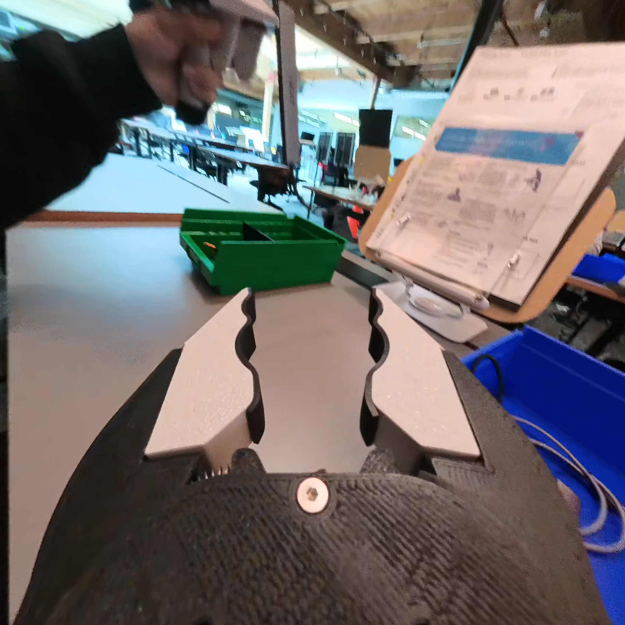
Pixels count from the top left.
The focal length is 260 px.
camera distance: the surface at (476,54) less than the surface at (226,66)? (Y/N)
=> N.
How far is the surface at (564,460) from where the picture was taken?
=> Measured from the camera, the surface at (564,460) is 29.3 cm away.
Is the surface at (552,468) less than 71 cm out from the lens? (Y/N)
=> Y.
